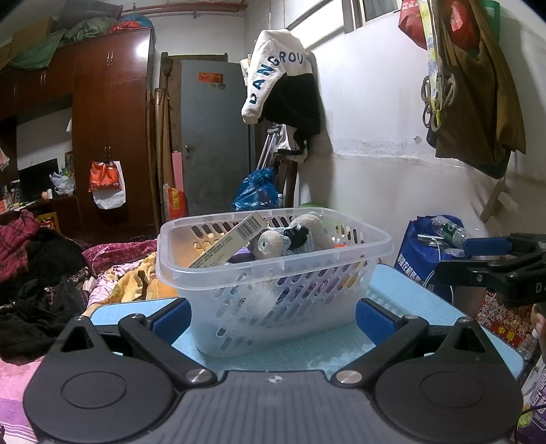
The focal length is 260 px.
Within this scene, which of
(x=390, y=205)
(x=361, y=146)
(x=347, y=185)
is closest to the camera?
(x=390, y=205)

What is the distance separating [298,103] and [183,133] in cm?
155.8

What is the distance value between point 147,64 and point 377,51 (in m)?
2.01

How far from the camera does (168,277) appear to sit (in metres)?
0.22

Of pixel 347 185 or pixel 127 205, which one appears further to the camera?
pixel 127 205

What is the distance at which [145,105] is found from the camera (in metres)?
1.83

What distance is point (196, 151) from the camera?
245.2 cm

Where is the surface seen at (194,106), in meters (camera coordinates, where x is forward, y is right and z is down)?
(2.265, -0.805, -1.408)

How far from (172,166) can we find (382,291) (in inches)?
101.39

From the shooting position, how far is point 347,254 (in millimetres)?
264

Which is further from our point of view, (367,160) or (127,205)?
(127,205)

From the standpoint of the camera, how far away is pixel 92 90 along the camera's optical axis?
5.115 feet

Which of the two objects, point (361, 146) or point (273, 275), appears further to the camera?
point (361, 146)

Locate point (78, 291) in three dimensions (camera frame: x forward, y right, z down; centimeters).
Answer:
(82.2, -81.0, 20.0)

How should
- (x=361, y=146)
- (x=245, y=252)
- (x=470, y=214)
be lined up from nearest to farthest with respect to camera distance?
(x=245, y=252), (x=470, y=214), (x=361, y=146)

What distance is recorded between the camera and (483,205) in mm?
573

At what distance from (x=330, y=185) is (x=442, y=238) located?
2.558ft

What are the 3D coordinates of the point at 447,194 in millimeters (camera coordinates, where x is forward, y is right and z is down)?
(699, 589, -165)

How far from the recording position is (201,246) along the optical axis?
14.89 inches

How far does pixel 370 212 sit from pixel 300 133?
619 millimetres

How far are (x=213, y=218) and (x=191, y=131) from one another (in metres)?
2.38

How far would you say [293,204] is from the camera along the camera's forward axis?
1800 millimetres

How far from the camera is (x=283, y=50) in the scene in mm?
1134
